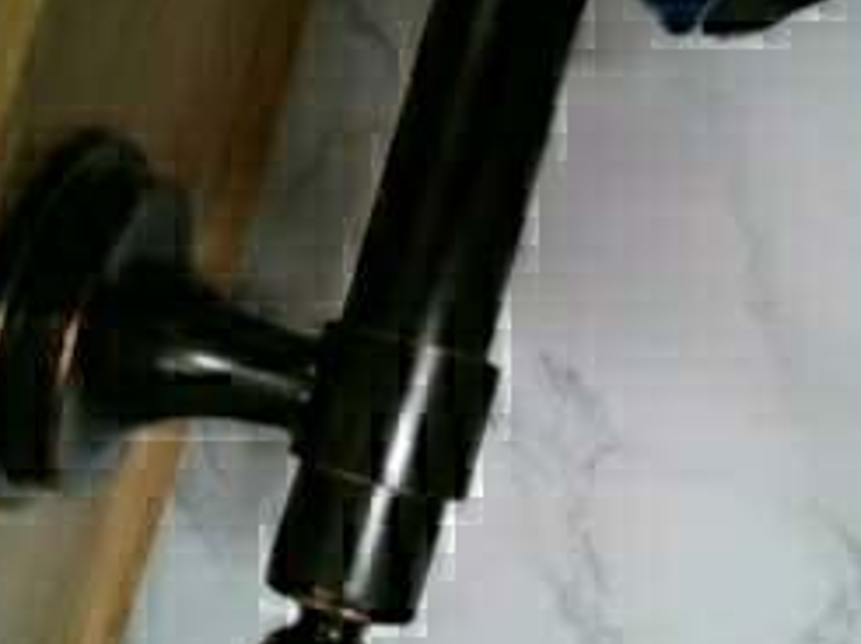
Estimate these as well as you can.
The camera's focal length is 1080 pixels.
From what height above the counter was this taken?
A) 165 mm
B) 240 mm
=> B)
